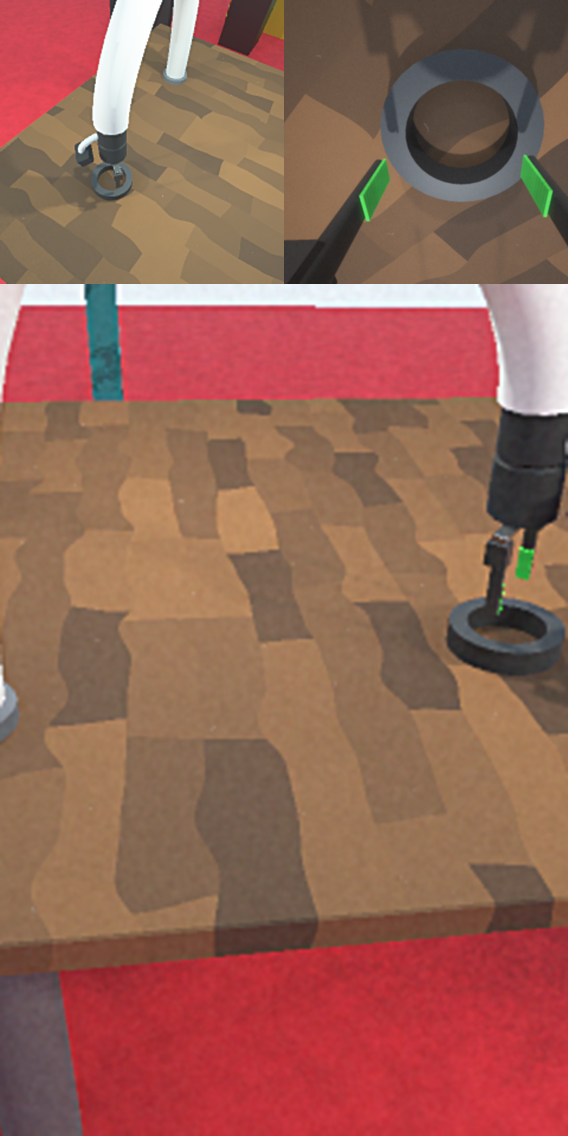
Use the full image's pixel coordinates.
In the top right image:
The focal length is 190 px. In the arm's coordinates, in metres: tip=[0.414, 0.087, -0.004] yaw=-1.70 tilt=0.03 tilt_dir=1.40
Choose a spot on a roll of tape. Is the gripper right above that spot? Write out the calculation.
Roll of tape: at (482, 173)
Spot straight below the gripper: (455, 133)
Error right in the image ~ 0.020 m
Error up in the image ~ -0.028 m
Image right, in the arm's axes = (cos(yaw), sin(yaw)) = (cos(-1.70), sin(-1.70)) = (-0.129, -0.992)
Image up, in the arm's axes = (-sin(yaw), cos(yaw)) = (0.992, -0.129)
Move = error right * image right + error up * image up = 0.020 * (-0.129, -0.992) + (-0.028) * (0.992, -0.129) = (-0.030, -0.016) m
New position = tip + move = (0.414, 0.087) + (-0.030, -0.016) = (0.384, 0.071) m
Distance to move = sqrt((-0.030)**2 + (-0.016)**2) = 0.034 m
Lined up (within 0.02 m)? 0.034 >= 0.02, so no
